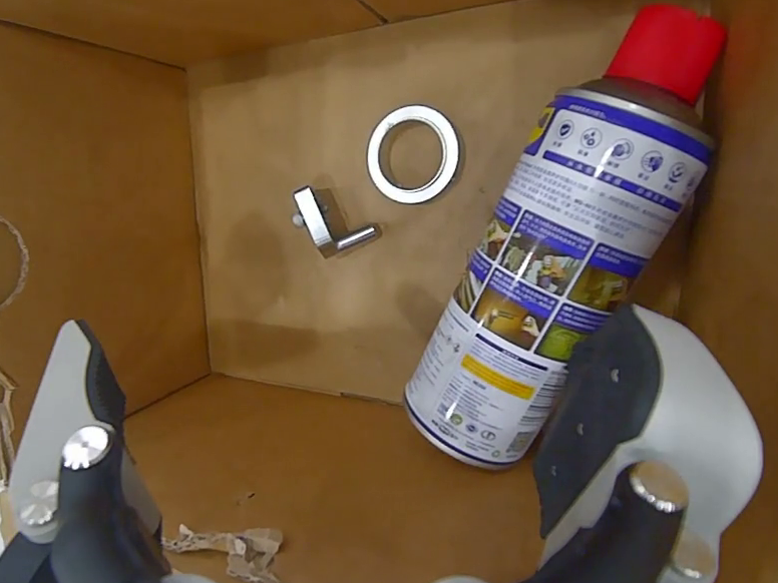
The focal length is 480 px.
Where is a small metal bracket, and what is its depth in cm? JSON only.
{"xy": [318, 223], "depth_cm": 26.9}
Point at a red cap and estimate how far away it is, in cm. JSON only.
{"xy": [667, 53], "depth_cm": 16.5}
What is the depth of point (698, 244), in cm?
19.4
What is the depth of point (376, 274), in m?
0.285
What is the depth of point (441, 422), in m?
0.217
